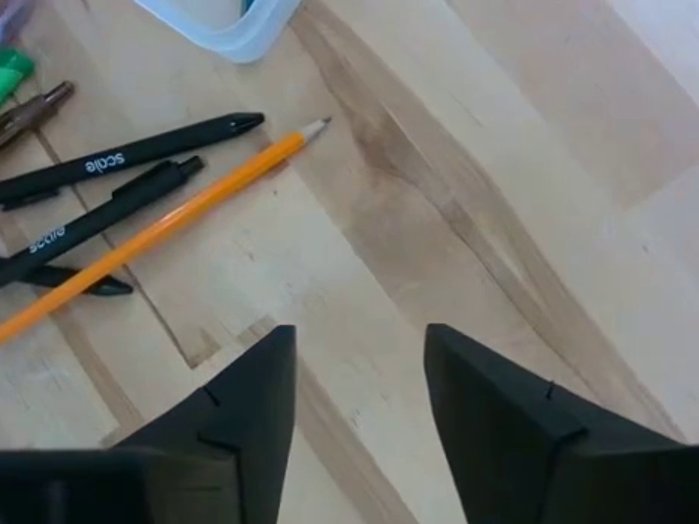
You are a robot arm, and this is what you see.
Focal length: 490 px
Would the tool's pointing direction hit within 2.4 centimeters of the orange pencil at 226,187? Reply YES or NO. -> NO
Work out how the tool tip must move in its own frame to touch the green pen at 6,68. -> left: 15.7 centimeters; up: 6.4 centimeters; forward: 14.4 centimeters
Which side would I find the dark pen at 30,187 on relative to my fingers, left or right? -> left
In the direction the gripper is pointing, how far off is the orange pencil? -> 10.5 centimeters
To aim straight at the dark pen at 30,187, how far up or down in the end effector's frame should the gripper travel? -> up: 1.3 centimeters
